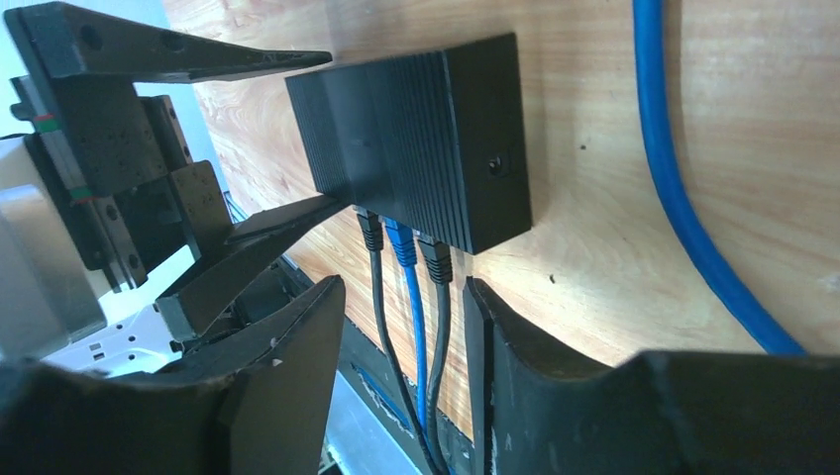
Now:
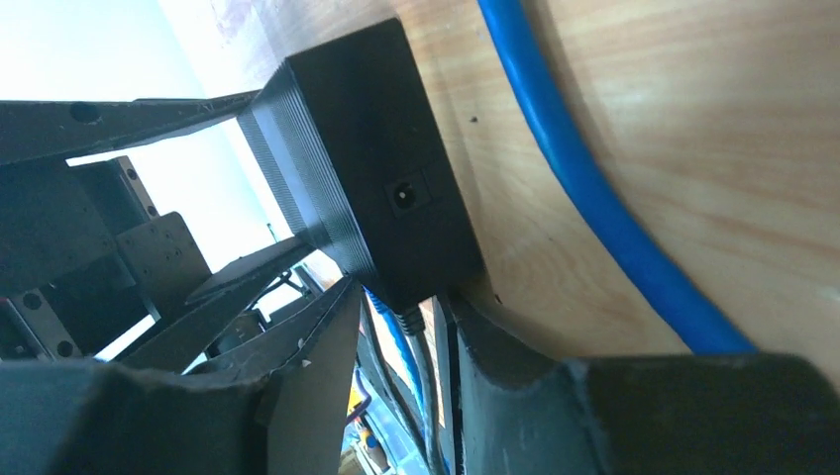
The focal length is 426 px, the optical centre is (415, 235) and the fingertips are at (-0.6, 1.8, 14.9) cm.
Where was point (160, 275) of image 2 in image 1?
[200, 217]
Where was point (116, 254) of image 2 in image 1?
[168, 188]
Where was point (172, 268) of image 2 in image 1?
[207, 212]
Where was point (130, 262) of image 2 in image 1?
[179, 199]
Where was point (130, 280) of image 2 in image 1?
[177, 216]
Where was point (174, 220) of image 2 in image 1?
[207, 167]
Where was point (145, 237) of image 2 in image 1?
[189, 179]
